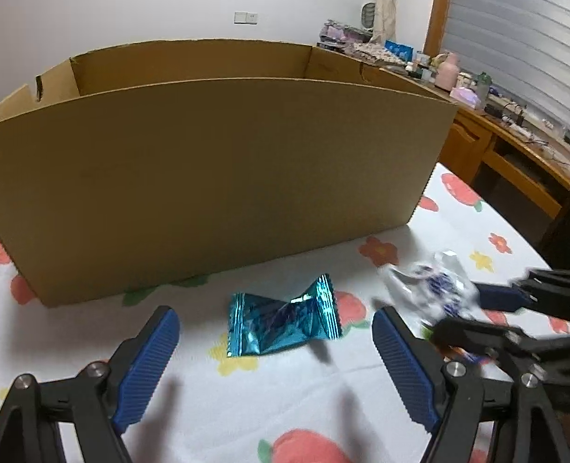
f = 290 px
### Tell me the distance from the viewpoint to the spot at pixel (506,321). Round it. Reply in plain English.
From where the picture was taken, the spot at pixel (506,321) is about 18 cm away.

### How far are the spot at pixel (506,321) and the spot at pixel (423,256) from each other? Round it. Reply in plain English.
The distance of the spot at pixel (506,321) from the spot at pixel (423,256) is about 10 cm.

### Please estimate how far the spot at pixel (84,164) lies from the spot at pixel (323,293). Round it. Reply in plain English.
The direct distance between the spot at pixel (84,164) and the spot at pixel (323,293) works out to 13 cm.

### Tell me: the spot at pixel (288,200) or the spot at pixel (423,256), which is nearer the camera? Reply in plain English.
Of the two, the spot at pixel (288,200) and the spot at pixel (423,256), the one nearest the camera is the spot at pixel (288,200).

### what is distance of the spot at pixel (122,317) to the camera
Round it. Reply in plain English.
The picture puts the spot at pixel (122,317) at a depth of 14 cm.

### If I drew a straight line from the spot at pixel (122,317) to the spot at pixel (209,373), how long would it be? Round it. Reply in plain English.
The vector from the spot at pixel (122,317) to the spot at pixel (209,373) has a length of 6 cm.

